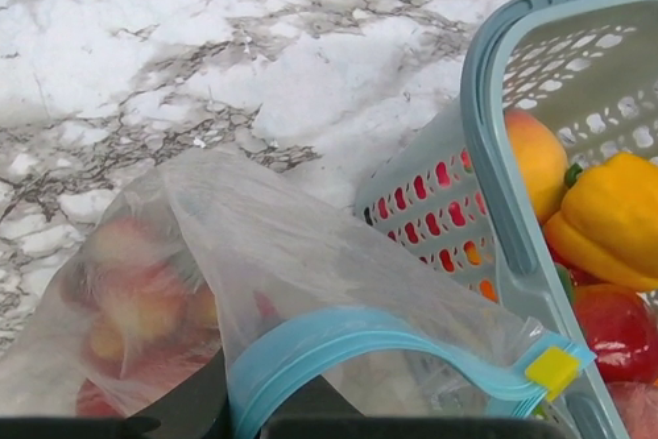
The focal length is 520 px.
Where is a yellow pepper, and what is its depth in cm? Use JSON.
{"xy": [628, 224], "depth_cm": 30.3}
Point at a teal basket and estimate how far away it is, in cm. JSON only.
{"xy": [601, 58], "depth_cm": 33.2}
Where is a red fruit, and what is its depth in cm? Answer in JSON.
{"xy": [619, 323], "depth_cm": 30.2}
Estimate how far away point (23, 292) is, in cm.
30.0
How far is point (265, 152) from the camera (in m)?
0.372
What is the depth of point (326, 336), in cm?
10.6
